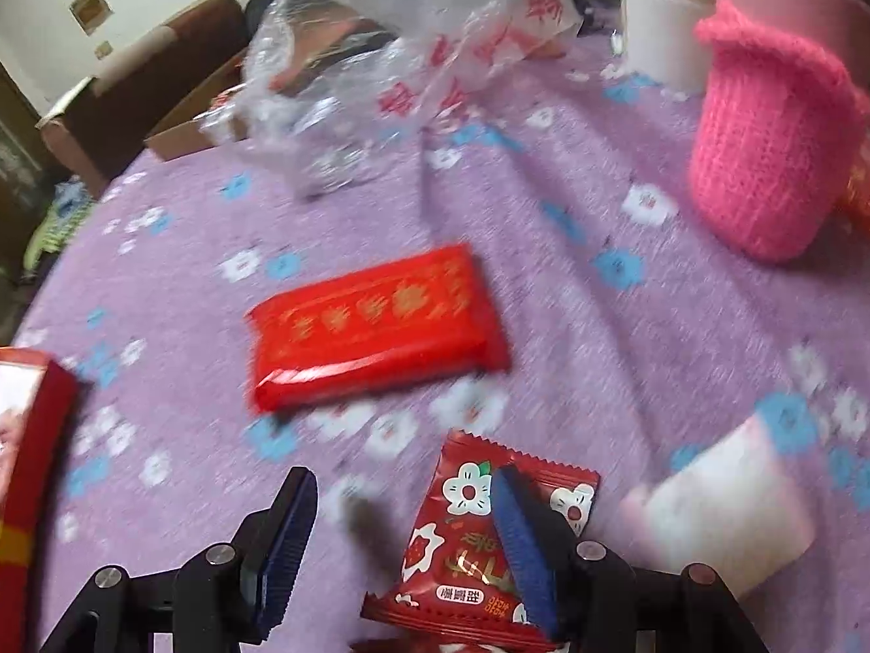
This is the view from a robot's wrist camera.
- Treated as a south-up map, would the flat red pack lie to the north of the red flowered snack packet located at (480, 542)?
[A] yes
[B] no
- B
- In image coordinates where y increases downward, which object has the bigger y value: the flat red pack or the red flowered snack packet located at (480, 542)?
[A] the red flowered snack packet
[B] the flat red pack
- A
